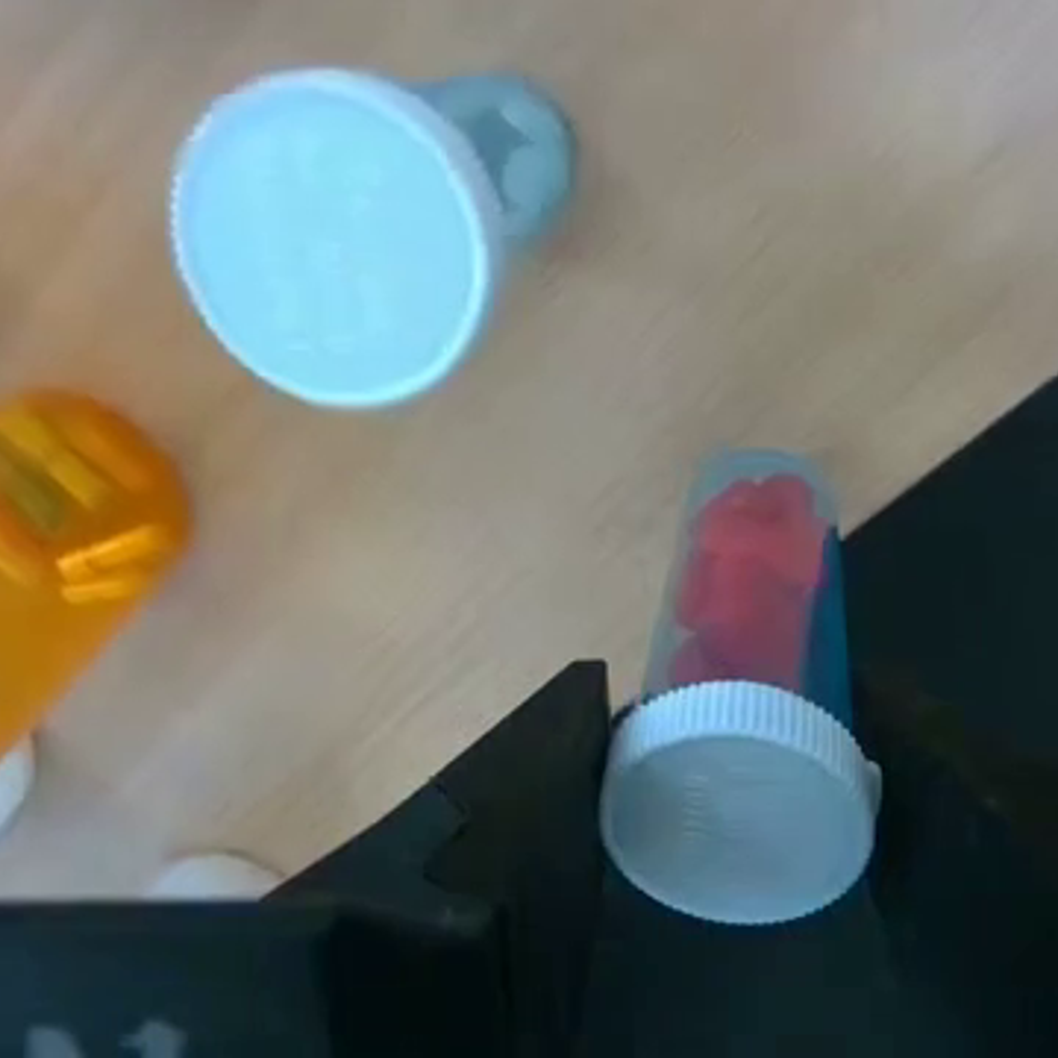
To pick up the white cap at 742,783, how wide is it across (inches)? 1.0 in
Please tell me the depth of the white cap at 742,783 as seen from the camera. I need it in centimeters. 8.6 cm
